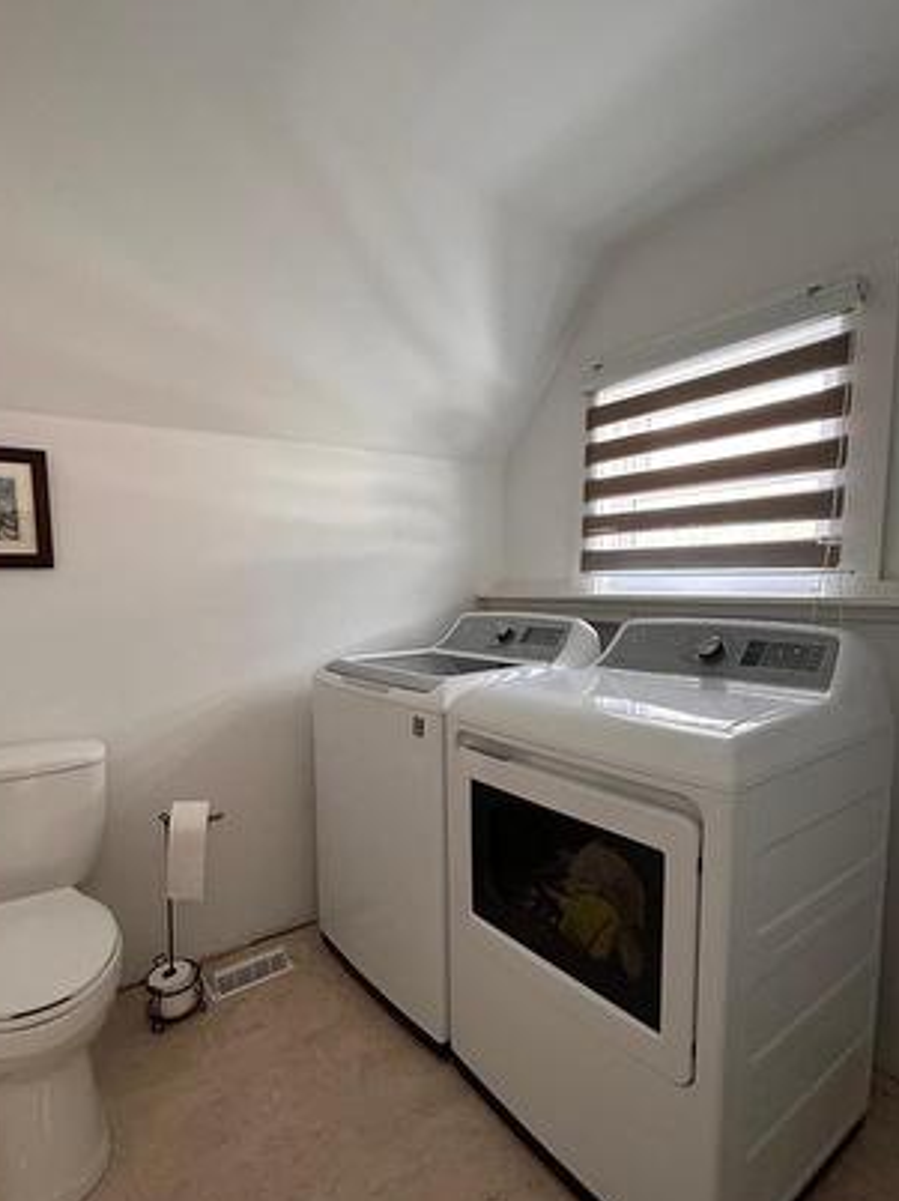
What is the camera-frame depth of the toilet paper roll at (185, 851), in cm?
166.8
